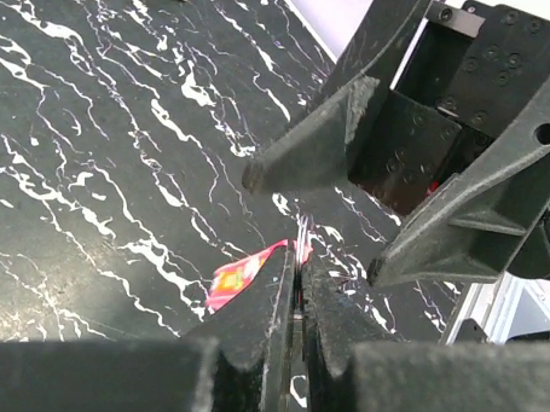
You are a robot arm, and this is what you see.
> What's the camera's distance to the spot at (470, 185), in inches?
6.0 in
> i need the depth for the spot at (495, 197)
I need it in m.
0.175 m
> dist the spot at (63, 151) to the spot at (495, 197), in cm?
36.0 cm
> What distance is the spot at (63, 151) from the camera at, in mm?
415 mm
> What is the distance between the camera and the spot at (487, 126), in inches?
7.4 in
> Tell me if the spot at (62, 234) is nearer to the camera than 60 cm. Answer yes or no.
yes
